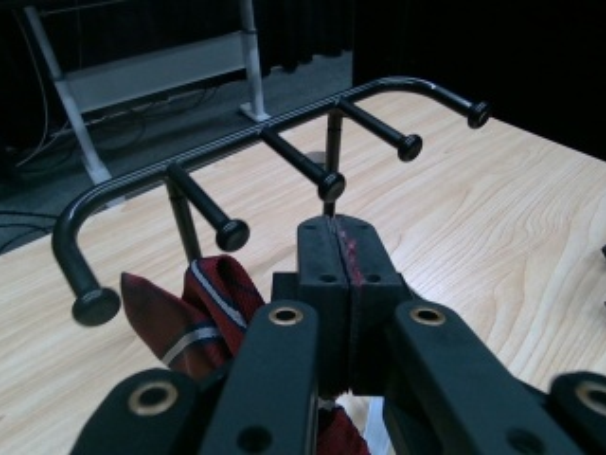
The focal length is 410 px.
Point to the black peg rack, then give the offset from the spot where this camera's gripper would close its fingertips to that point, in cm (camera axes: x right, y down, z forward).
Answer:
[269, 143], offset (-2.1, -4.4, 6.5)

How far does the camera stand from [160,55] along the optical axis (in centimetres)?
151.1

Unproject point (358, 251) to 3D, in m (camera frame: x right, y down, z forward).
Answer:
(0.013, 0.005, 0.094)

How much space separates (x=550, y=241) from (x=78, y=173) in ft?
5.496

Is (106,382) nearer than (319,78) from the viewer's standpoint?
Yes

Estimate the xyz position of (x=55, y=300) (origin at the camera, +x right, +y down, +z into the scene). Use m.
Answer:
(-0.216, 0.064, 0.352)

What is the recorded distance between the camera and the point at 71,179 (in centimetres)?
158.2

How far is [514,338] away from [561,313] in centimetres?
5.1

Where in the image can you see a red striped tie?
[207, 308]

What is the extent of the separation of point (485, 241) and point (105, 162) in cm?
160.6

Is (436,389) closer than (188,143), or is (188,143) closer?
(436,389)

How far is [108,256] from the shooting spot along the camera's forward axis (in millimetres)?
389

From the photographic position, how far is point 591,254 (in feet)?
1.244

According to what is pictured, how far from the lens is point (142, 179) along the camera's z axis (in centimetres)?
15.9

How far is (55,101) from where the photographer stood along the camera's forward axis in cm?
165.9

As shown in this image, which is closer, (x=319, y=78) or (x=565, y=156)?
(x=565, y=156)

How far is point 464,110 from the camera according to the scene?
0.197 m

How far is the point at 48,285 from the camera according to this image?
365 millimetres

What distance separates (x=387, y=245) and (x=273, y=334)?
0.335 meters
